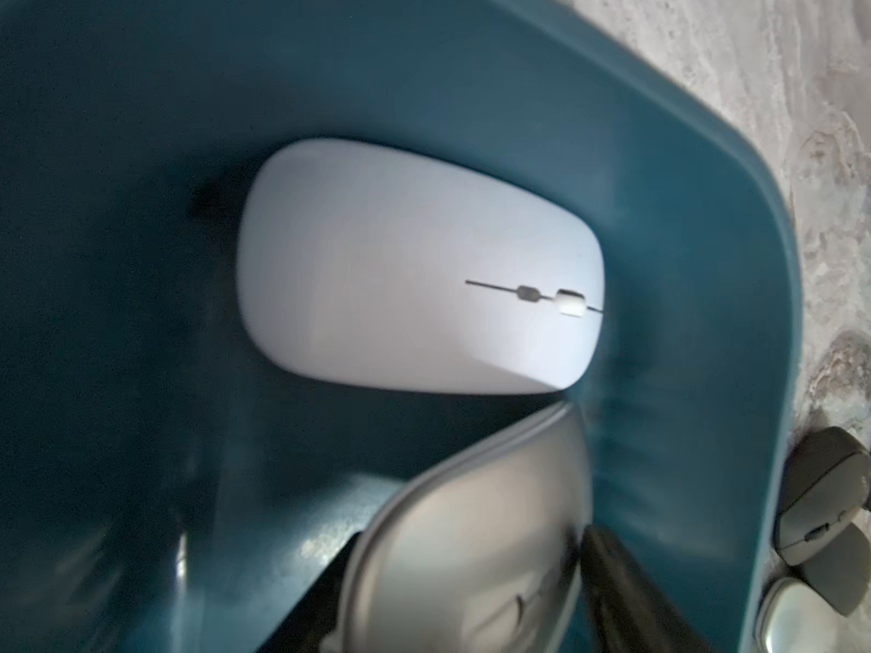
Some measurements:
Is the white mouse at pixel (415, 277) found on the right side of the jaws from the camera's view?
No.
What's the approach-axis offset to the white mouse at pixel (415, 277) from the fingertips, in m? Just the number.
0.025
